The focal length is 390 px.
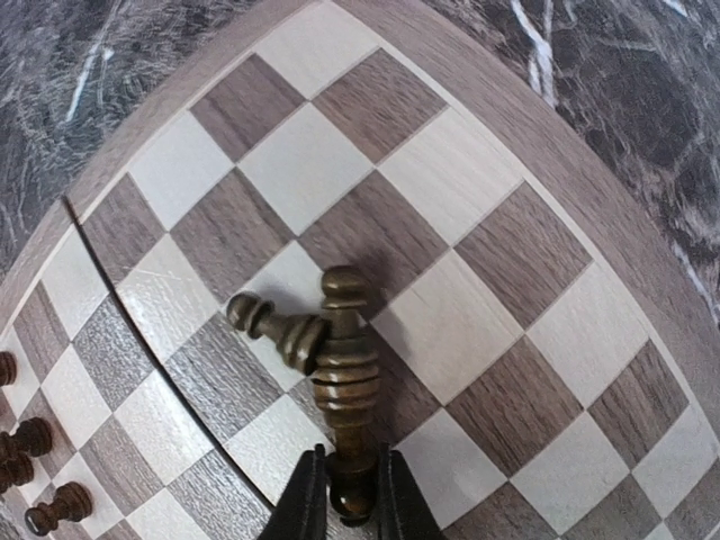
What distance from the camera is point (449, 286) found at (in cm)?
10.0

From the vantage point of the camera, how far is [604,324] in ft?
0.305

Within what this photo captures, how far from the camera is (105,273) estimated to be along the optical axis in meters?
0.113

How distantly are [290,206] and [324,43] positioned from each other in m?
0.057

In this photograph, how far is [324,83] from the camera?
110mm

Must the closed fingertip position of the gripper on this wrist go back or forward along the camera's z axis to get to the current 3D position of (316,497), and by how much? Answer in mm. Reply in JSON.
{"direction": "back", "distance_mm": 23}

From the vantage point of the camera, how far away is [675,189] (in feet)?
0.376

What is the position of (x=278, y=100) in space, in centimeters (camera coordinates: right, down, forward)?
(-2.2, -5.3, 11.1)

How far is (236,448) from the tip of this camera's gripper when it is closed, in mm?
35

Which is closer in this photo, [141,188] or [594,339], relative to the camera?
[594,339]

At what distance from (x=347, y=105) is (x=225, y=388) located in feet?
0.297

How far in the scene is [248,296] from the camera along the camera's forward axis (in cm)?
10.1

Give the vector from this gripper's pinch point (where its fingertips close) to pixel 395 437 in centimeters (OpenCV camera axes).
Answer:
(1.2, -0.7, 0.4)

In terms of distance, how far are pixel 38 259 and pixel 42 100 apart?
119mm

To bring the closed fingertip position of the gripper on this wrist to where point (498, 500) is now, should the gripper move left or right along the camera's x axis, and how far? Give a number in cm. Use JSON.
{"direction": "right", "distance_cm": 4.3}

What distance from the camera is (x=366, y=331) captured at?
3.99 inches

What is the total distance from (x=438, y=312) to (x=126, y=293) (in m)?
0.097

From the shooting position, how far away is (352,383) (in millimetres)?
87

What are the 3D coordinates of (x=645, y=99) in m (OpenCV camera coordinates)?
(0.125, -0.073, 0.119)

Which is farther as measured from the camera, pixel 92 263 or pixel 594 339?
pixel 92 263

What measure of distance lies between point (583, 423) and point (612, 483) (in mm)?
26

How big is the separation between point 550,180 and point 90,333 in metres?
0.156

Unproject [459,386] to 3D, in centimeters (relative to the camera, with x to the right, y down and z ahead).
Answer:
(2.9, 3.1, 9.7)

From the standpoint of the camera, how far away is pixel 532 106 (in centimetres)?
10.1
